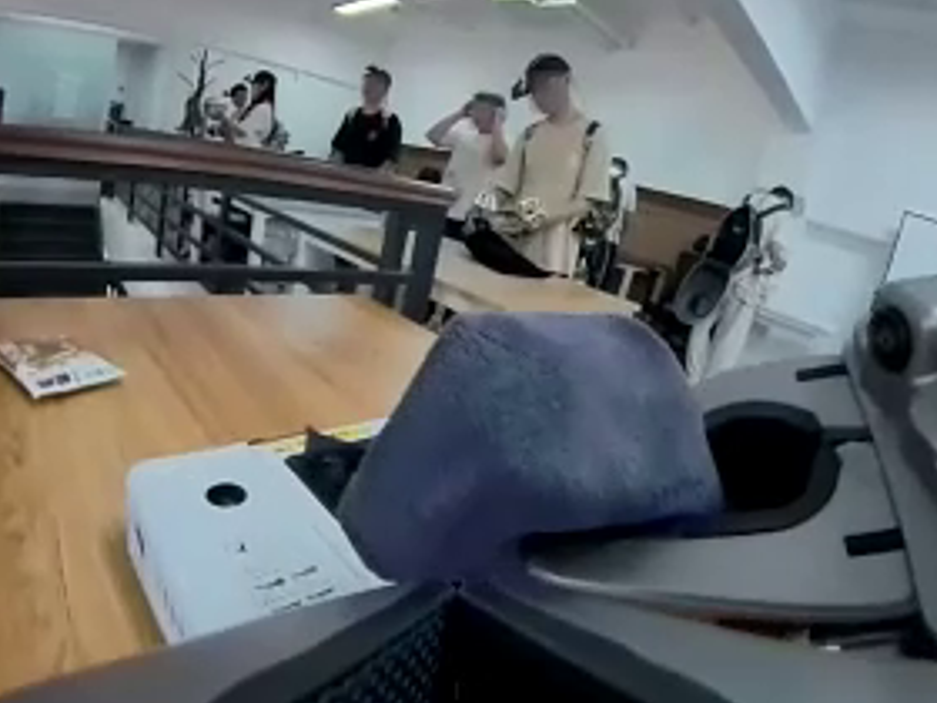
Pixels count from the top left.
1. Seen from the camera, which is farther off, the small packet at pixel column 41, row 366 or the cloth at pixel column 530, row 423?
I think the small packet.
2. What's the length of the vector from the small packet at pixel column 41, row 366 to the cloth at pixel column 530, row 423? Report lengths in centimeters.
Looks like 52.0 centimeters.
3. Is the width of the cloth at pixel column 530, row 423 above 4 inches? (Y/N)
N
